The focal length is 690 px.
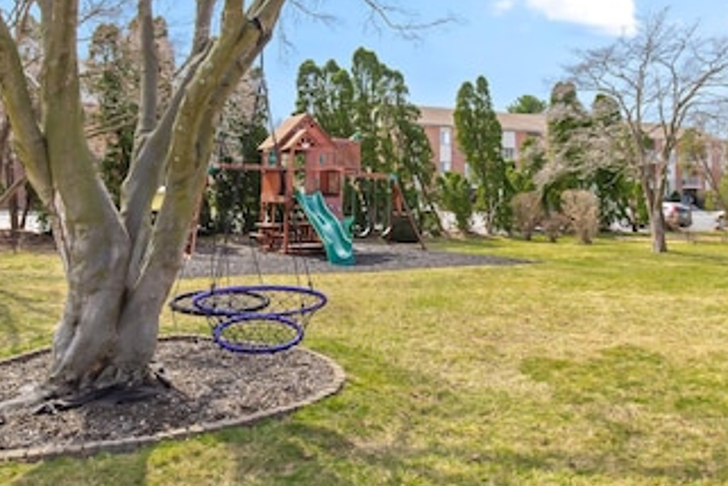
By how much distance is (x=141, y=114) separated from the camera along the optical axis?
4.93 m

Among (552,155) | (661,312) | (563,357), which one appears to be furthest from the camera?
(552,155)

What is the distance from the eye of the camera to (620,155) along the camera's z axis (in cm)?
1757

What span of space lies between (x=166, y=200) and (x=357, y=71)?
15883 millimetres

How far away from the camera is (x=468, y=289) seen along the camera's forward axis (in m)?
9.46

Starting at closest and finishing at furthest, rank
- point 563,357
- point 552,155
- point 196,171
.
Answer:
point 196,171, point 563,357, point 552,155

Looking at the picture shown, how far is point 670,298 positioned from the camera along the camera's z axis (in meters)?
8.78

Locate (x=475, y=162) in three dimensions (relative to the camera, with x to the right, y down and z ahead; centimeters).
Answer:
(322, -238, 1990)

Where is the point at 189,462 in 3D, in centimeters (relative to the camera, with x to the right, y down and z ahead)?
(-85, 105, 345)

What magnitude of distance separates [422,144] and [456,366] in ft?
46.9

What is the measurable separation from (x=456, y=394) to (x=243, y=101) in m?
14.0

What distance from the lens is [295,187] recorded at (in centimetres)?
1573

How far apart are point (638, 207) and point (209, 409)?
2128 cm

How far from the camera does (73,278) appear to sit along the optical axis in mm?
4161

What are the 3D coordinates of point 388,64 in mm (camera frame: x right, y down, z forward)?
(708, -5103, 19244)

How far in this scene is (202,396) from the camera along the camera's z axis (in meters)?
4.45

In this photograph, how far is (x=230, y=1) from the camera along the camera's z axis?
3.60 metres

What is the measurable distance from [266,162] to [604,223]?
11657mm

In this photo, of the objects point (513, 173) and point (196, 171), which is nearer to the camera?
point (196, 171)

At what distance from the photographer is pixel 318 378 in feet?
16.1

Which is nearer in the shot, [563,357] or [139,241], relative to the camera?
[139,241]

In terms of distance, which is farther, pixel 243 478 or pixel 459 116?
pixel 459 116

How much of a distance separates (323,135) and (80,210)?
12.2 meters
